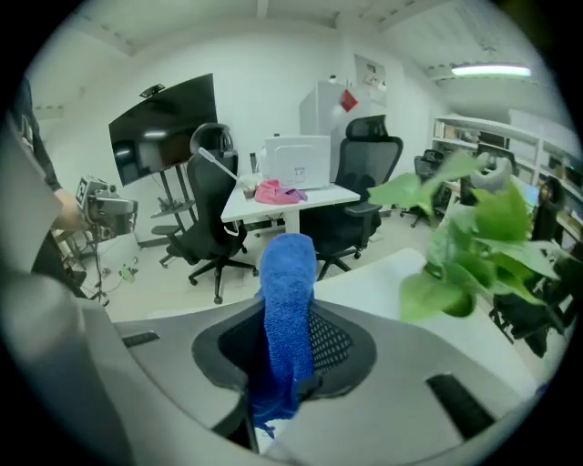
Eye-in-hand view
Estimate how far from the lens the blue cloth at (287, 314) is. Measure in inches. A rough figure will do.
~3 in
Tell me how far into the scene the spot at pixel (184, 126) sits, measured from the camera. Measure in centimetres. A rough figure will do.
~81 cm
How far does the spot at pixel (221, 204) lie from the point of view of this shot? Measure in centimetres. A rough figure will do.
~84 cm
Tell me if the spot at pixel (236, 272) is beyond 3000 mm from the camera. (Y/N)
N
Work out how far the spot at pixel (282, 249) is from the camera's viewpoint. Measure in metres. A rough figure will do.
~0.11 m
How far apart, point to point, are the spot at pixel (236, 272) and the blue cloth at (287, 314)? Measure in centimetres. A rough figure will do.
~134 cm
